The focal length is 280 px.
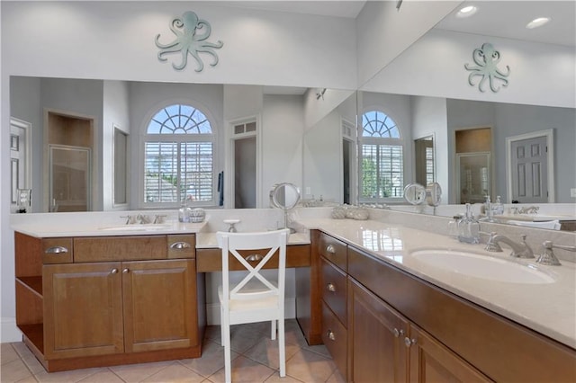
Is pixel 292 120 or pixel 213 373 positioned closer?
pixel 213 373

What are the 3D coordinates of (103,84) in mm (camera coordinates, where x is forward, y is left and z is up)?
(2334, 1533, 891)

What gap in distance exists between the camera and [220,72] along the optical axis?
2.47 meters

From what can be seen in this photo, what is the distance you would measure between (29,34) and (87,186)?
1.29m

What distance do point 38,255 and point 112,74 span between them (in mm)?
1590

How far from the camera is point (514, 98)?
1.20 meters

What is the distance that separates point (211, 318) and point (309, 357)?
3.16ft

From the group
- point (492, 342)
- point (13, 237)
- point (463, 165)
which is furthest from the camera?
point (13, 237)

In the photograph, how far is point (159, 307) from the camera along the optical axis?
1.87 metres

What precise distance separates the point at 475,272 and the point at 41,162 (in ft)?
9.87

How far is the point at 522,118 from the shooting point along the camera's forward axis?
117cm

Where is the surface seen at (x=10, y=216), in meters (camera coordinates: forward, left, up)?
(2.22, 2.19, -0.20)

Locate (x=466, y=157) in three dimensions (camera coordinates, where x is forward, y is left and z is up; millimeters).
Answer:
(1471, -933, 176)

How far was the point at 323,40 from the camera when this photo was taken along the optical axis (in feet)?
8.57

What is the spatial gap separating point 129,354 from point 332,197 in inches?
78.9

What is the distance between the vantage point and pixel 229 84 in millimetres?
2492

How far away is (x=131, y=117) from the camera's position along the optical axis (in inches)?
94.8

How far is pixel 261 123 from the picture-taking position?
2.57 m

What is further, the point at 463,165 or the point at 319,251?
the point at 319,251

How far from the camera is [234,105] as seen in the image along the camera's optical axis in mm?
2516

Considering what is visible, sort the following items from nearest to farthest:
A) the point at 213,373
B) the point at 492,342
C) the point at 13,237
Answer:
the point at 492,342, the point at 213,373, the point at 13,237

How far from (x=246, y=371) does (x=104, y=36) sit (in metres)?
2.79

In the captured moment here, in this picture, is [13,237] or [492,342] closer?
[492,342]
